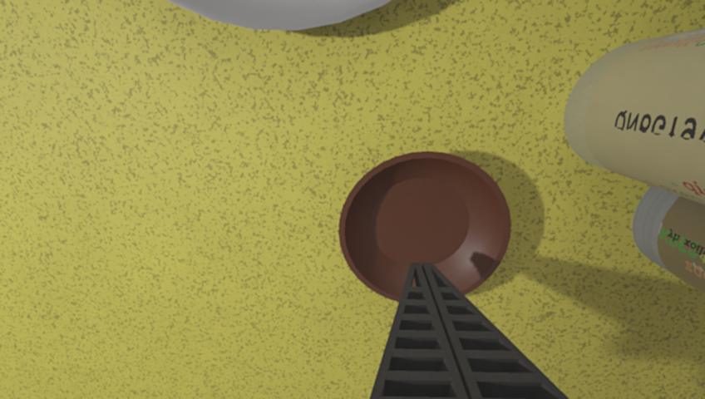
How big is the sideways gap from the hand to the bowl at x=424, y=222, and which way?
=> 0.7 cm to the right.
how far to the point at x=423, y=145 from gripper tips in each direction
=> 0.4 cm to the right, 4.2 cm up and 3.9 cm forward.
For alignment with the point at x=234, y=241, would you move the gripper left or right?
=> Left.
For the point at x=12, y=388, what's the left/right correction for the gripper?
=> 29.7 cm to the left.
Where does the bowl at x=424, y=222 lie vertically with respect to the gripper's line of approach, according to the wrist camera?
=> 0.5 cm up.
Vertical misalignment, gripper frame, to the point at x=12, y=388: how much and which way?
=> 15.5 cm down.
